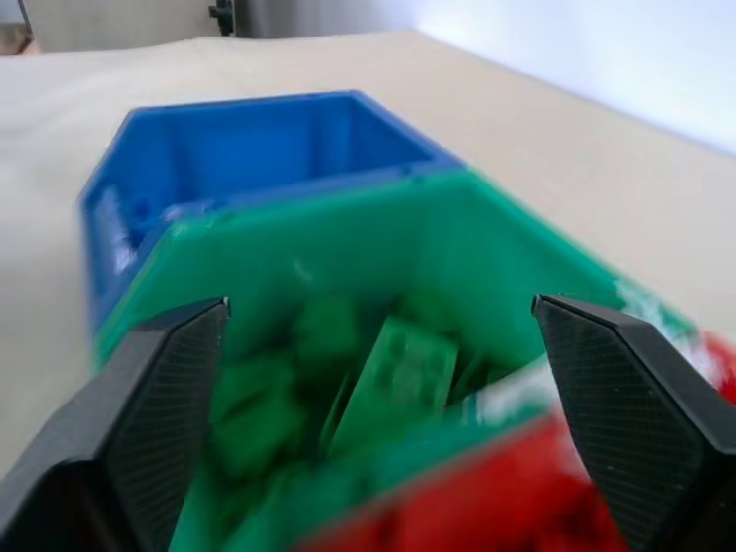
the green block at pixel <398, 375>/point <593, 480> farther from lens:
The green block at pixel <398, 375>.
point <339, 457> distance to camera:
163mm.
foreground pick, point <414, 186> vs point <478, 528>:
Point <478, 528>.
